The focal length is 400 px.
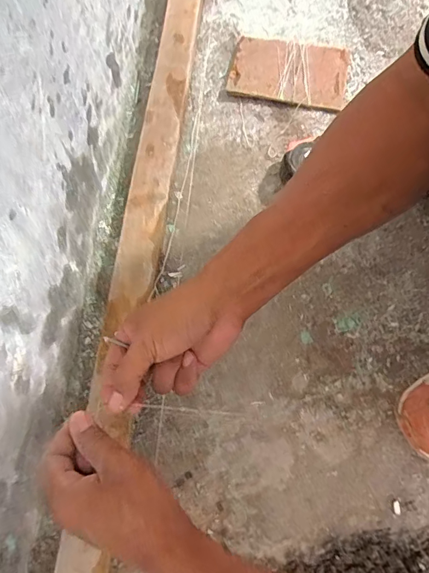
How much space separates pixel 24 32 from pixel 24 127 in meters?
0.079

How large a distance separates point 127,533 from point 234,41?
0.708 m

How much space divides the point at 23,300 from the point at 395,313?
43.3cm

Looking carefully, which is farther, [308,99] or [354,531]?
[308,99]

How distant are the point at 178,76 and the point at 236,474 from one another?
55.4 centimetres

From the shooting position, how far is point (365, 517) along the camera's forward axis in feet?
1.445

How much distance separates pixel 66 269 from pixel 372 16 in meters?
0.662

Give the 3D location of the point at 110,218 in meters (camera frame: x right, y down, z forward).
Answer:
(-0.147, -0.095, 0.567)

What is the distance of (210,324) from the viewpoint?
342mm

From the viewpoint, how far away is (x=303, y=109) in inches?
24.34

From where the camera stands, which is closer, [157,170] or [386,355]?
[386,355]

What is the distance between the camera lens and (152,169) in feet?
1.821

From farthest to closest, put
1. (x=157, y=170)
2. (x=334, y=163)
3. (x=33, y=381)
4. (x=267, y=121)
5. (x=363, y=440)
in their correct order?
(x=267, y=121) → (x=157, y=170) → (x=363, y=440) → (x=33, y=381) → (x=334, y=163)

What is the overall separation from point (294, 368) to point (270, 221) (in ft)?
0.756

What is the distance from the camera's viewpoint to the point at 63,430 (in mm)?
340

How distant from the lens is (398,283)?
1.723 feet

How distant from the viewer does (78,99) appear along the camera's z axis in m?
0.464

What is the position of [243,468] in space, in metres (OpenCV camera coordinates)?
(0.033, 0.207, 0.460)

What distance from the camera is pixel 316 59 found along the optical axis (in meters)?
0.643

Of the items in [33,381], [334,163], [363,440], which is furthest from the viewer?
[363,440]

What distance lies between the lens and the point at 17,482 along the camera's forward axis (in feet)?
1.273

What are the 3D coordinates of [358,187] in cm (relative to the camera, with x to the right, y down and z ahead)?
(11.4, -7.9, 32.1)

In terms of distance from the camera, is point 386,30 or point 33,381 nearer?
point 33,381
